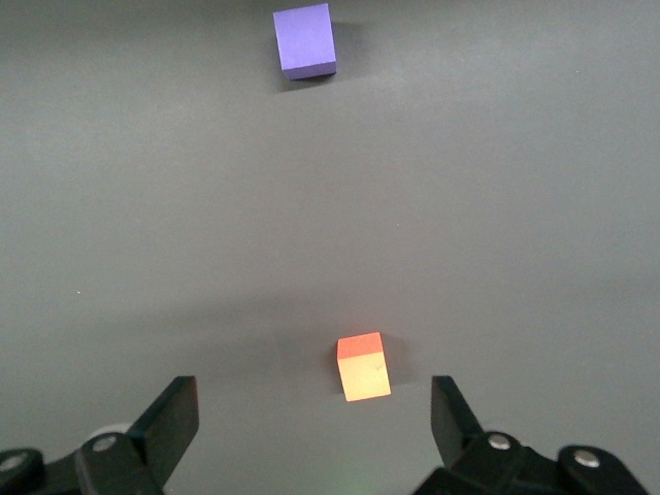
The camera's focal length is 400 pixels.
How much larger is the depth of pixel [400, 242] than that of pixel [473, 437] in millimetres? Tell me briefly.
About 429 millimeters further away.
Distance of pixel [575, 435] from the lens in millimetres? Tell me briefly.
Approximately 598 millimeters.
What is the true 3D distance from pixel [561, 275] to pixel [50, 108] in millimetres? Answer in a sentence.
I'd say 719 millimeters.
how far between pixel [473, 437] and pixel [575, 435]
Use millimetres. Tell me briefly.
Around 629 millimeters, point to point.
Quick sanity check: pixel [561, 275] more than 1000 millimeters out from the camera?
no
